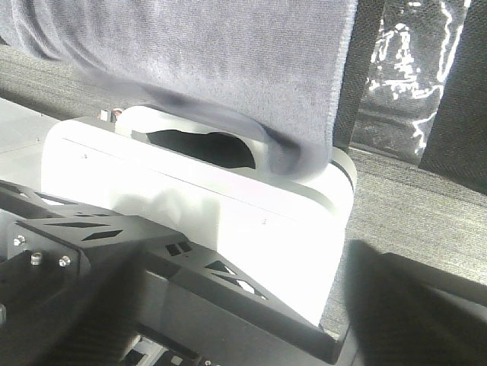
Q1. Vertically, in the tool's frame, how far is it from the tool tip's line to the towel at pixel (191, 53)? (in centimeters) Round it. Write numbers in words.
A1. up by five centimetres

